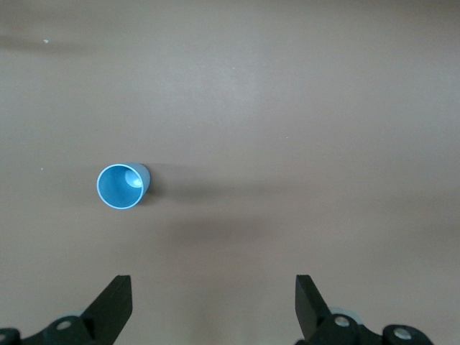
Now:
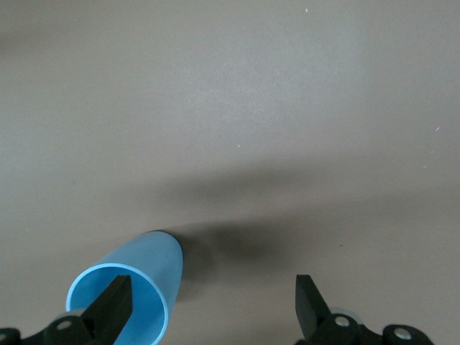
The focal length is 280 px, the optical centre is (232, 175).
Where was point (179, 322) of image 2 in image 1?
[141, 217]
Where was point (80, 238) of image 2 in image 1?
[95, 162]
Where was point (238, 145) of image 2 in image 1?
[188, 128]
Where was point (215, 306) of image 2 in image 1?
[162, 210]
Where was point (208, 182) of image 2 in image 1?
[170, 143]
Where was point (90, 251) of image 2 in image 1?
[99, 169]
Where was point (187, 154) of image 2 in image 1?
[162, 127]
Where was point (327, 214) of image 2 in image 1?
[226, 170]
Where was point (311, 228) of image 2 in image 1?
[218, 176]
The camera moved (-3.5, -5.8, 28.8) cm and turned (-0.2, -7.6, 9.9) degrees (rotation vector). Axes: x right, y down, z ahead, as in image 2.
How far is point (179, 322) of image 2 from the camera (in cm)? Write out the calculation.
In image 1: (141, 217)
Lens distortion: small
Without the rotation = (141, 217) rotated by (0.2, 7.6, -9.9) degrees = (189, 226)
Parallax in y = 226 − 322 = -96 px
Pixels from centre = 226 − 175 = 51 px
Depth = (focal length × move down − pixels from centre × move ahead) / parallax = (280 × (-5.8) − 51 × 28.8) / (-96) = (-1624 − 1468.8) / (-96) = -3092.8 / (-96) = 32.2 cm
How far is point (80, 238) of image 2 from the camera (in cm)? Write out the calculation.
In image 1: (95, 162)
Lens distortion: small
Without the rotation = (95, 162) rotated by (0.2, 7.6, -9.9) degrees = (138, 181)
Parallax in x = 138 − 80 = 58 px
Pixels from centre = 138 − 232 = -94 px
Depth = (focal length × move right − pixels from centre × move ahead) / parallax = (280 × (-3.5) − (-94) × 28.8) / 58 = (-980 − (-2707.2)) / 58 = 1727.2 / 58 = 29.8 cm
